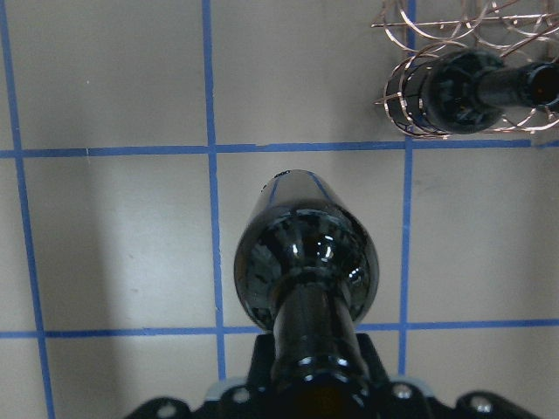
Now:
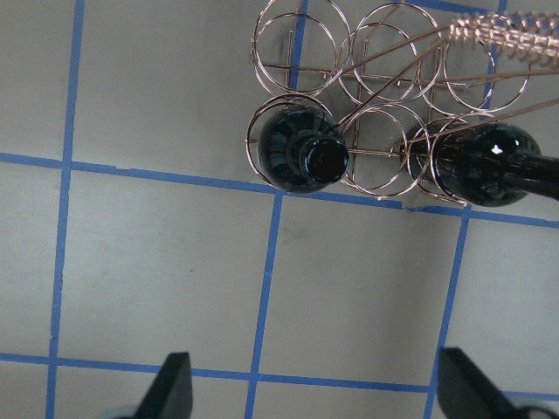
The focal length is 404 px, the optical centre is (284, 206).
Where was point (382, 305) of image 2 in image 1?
[520, 243]
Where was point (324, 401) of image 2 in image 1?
[472, 343]
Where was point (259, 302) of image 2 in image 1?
[401, 255]
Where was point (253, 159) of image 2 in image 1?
[381, 118]
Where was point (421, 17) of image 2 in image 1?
out of view
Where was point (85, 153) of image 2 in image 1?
[226, 136]
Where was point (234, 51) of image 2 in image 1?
[352, 18]
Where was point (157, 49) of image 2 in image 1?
[281, 28]
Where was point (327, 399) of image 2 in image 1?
[474, 340]
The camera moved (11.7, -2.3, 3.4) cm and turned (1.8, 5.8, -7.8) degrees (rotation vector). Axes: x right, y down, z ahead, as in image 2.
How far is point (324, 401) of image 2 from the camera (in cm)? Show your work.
In image 1: (472, 343)
Lens distortion: small
With the camera's turn undone = (472, 343) rotated by (-1.8, -5.8, 7.8) degrees = (406, 373)
Parallax in x = 406 − 324 = 82 px
Pixels from centre = 406 − 284 = 122 px
Depth = (focal length × move right − pixels from centre × move ahead) / parallax = (404 × 11.7 − 122 × 3.4) / 82 = (4726.8 − 414.8) / 82 = 4312 / 82 = 52.6 cm
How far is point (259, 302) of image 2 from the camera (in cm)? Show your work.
In image 1: (401, 255)
Lens distortion: small
With the camera's turn undone = (401, 255) rotated by (-1.8, -5.8, 7.8) degrees = (350, 279)
Parallax in x = 350 − 259 = 91 px
Pixels from centre = 350 − 284 = 66 px
Depth = (focal length × move right − pixels from centre × move ahead) / parallax = (404 × 11.7 − 66 × 3.4) / 91 = (4726.8 − 224.4) / 91 = 4502.4 / 91 = 49.5 cm
